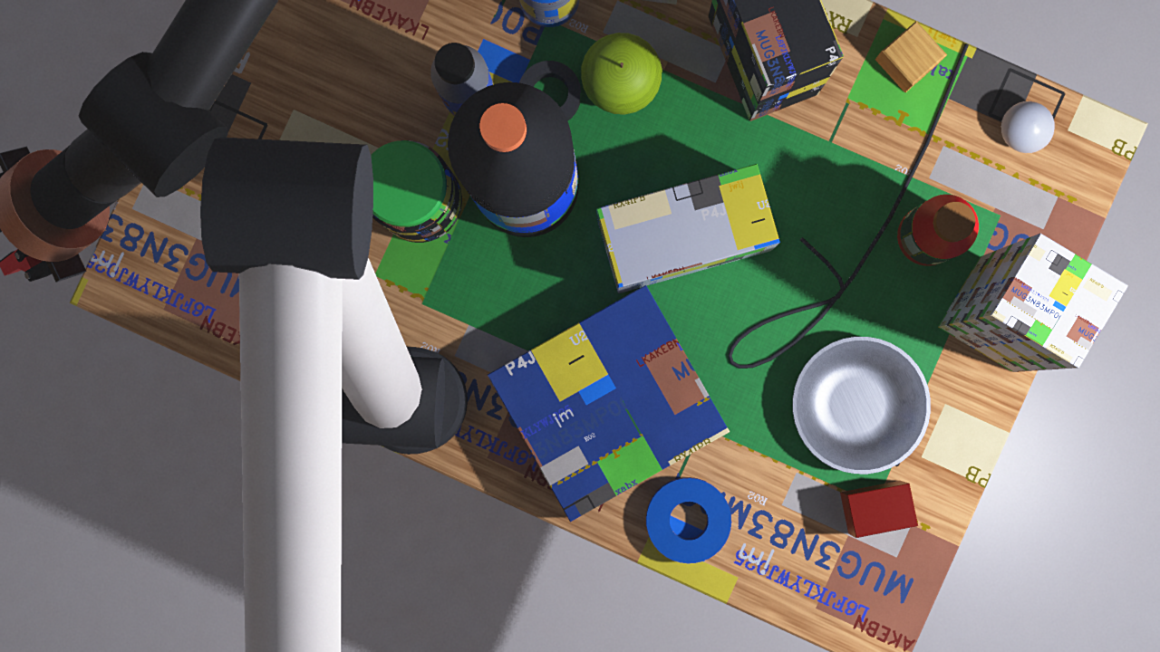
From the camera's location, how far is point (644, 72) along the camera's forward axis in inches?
54.01

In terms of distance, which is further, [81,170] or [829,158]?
[829,158]

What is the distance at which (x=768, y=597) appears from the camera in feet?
4.621

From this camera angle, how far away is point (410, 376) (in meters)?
1.171

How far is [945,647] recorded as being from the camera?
202.0cm

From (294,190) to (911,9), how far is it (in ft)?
4.572

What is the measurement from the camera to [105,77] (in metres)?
0.995

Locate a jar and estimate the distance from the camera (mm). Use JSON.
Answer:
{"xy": [414, 191], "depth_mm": 1308}

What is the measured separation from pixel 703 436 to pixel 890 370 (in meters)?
0.171

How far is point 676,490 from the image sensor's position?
1395 millimetres

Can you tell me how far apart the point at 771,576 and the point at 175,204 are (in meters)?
0.592

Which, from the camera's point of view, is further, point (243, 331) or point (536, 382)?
point (536, 382)

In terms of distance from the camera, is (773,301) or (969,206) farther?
(773,301)

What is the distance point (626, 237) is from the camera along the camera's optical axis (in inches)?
53.03

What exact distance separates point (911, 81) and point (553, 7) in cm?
29.9

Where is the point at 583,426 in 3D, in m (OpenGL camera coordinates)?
(0.003, -0.081, -1.365)

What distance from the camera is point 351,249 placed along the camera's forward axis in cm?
81.4

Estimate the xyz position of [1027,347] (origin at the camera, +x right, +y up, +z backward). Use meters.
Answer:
(0.332, -0.016, -1.255)
